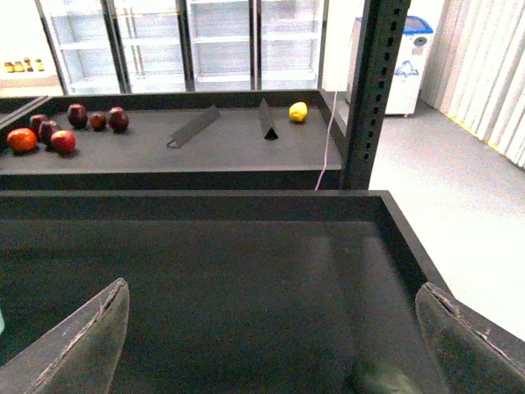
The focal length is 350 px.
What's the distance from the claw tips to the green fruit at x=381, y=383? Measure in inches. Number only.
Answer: 16.7
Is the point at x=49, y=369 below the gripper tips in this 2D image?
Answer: yes
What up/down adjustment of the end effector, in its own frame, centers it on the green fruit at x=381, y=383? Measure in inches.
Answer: down by 13.2
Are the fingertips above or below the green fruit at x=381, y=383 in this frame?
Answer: above
